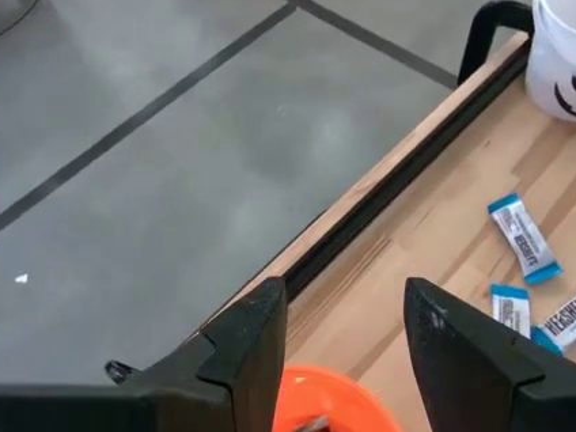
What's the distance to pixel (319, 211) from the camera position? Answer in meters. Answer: ~1.479 m.
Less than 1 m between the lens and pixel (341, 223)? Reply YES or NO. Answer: YES.
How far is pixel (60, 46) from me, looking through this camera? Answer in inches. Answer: ~86.3 in.
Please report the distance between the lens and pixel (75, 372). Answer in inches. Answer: ~52.7 in.
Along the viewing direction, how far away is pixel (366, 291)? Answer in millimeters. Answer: ~420 mm.
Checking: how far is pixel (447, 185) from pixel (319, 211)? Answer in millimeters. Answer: ~1017 mm.
